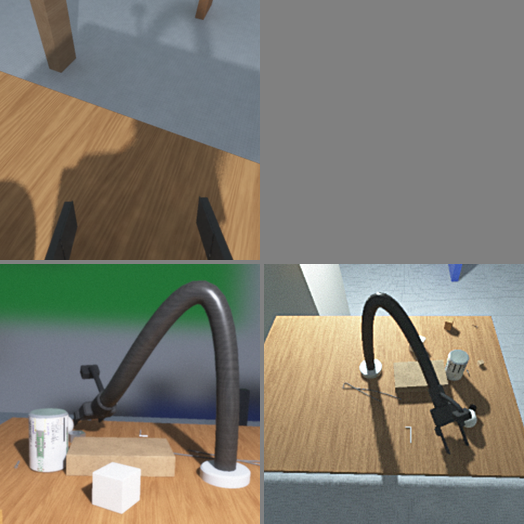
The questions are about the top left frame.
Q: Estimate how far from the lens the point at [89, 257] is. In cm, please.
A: The depth is 13.6 cm.
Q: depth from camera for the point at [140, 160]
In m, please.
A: The depth is 0.175 m.
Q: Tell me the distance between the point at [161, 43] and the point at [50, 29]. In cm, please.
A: It's about 88.0 cm.
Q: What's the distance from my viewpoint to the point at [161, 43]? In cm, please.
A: 193.3 cm, roughly.
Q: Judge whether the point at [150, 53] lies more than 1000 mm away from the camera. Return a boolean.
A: True
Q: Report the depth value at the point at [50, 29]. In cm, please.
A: It's 142.3 cm away.
